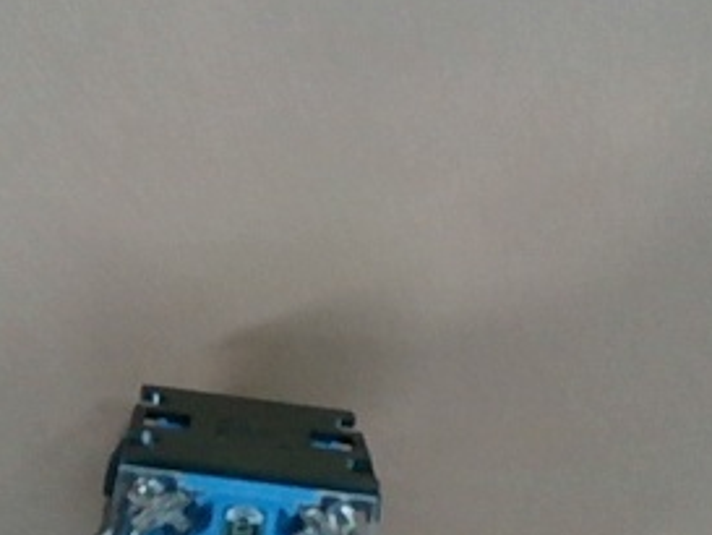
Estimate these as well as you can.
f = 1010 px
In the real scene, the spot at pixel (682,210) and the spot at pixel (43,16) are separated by eleven centimetres, point to point.
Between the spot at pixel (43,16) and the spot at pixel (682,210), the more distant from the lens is the spot at pixel (682,210).
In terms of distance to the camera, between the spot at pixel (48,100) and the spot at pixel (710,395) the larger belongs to the spot at pixel (710,395).
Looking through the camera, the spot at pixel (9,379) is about sixteen centimetres away.
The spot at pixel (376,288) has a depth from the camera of seventeen centimetres.
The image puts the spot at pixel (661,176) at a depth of seventeen centimetres.
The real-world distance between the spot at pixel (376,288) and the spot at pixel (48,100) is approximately six centimetres.
